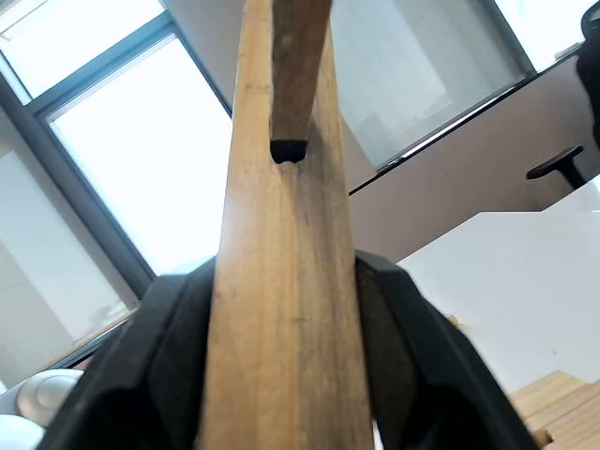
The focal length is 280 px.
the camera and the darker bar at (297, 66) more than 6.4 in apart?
No
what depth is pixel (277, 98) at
3.1 in
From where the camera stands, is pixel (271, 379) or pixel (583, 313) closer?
Pixel (271, 379)
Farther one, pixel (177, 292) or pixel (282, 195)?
Pixel (282, 195)
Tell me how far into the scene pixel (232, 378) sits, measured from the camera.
2.7 in
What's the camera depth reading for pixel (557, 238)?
21.9 in
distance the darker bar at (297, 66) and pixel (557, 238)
28.0 in
